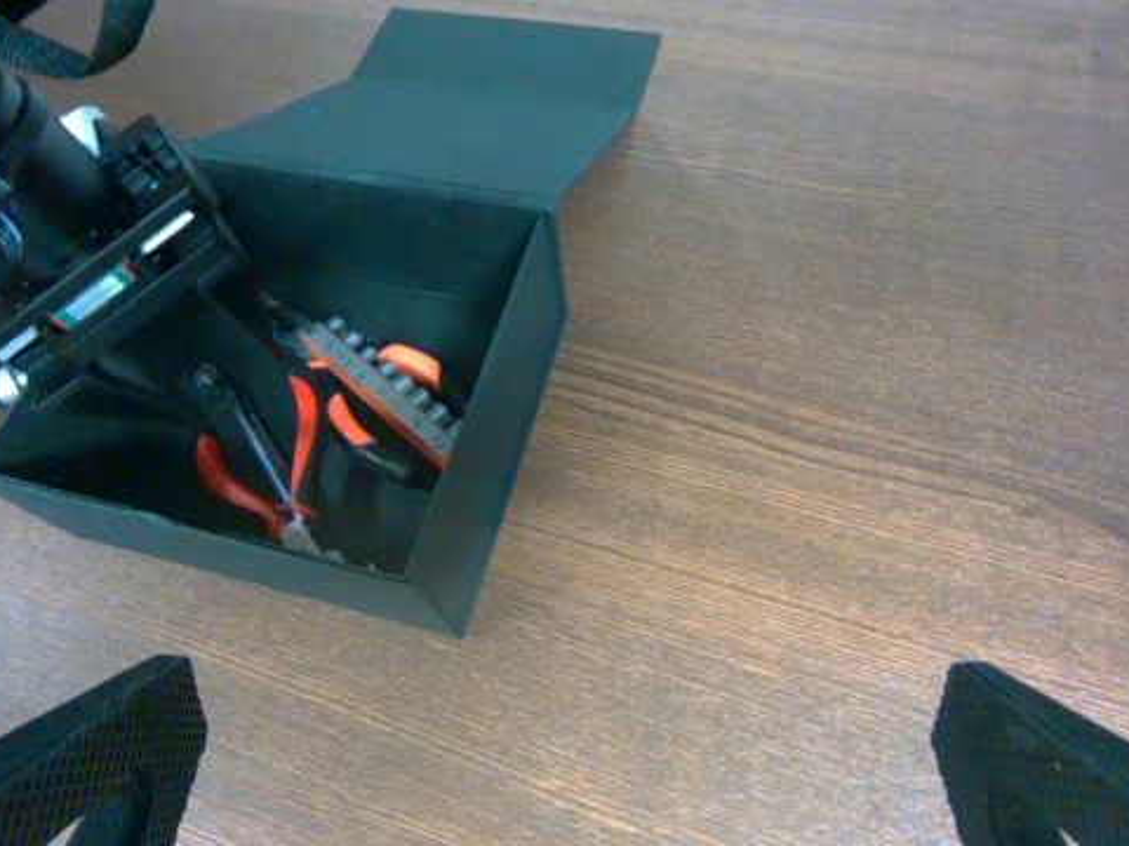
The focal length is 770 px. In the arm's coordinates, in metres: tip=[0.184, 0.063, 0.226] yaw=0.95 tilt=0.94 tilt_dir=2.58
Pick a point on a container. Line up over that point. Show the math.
Container: pixel (492, 447)
Spot straight below the gripper: (611, 797)
Offset right in the image ≈ -0.047 m
Offset up in the image ≈ 0.133 m
Image right, in the arm's axes = (cos(yaw), sin(yaw)) = (cos(0.95), sin(0.95)) = (0.582, 0.813)
Image up, in the arm's axes = (-sin(yaw), cos(yaw)) = (-0.813, 0.582)
Move = offset right * image right + offset up * image up = -0.047 * (0.582, 0.813) + 0.133 * (-0.813, 0.582) = (-0.135, 0.039) m
Goal = tip + move = (0.184, 0.063) + (-0.135, 0.039) = (0.049, 0.102) m
Length of the move = sqrt((-0.135)^2 + 0.039^2) = 0.141 m
Lined up before the move (within 0.02 m)? 0.141 >= 0.02, so no
